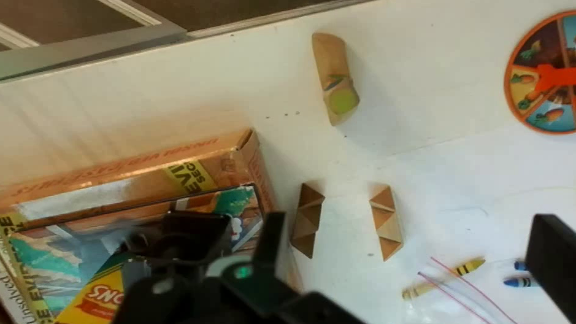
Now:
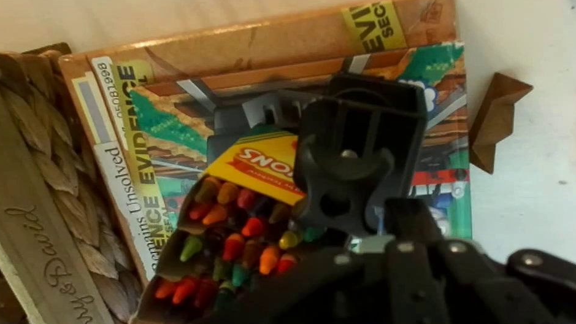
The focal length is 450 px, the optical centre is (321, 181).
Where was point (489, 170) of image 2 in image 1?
[309, 255]
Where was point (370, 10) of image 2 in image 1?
[184, 167]
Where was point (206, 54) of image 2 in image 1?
[67, 204]
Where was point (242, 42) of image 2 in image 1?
[93, 193]
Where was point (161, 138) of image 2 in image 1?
[40, 268]
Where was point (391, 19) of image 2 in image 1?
[201, 171]
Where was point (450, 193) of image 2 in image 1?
hidden
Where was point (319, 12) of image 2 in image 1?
[148, 169]
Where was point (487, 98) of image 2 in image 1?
[300, 202]
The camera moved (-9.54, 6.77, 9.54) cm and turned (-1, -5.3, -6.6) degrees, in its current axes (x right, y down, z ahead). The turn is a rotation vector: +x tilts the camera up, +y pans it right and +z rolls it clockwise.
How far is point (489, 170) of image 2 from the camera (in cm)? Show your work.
Same point in image 1: (309, 255)
Lens distortion: small
Corrected for the turn = (309, 255) rotated by (1, 5.3, 6.6) degrees = (343, 248)
Shift in x = 343 − 489 = -146 px
Pixels from centre = 343 − 321 = 22 px
Depth = (focal length × move right − pixels from centre × move ahead) / shift = (450 × (-9.54) − 22 × 9.54) / (-146) = (-4293 − 209.88) / (-146) = -4502.88 / (-146) = 30.8 cm
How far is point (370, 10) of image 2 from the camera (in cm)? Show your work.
Same point in image 1: (184, 167)
Lens distortion: small
Corrected for the turn = (184, 167) rotated by (1, 5.3, 6.6) degrees = (231, 147)
Shift in x = 231 − 370 = -139 px
Pixels from centre = 231 − 321 = -90 px
Depth = (focal length × move right − pixels from centre × move ahead) / shift = (450 × (-9.54) − (-90) × 9.54) / (-139) = (-4293 − (-858.6)) / (-139) = -3434.4 / (-139) = 24.7 cm
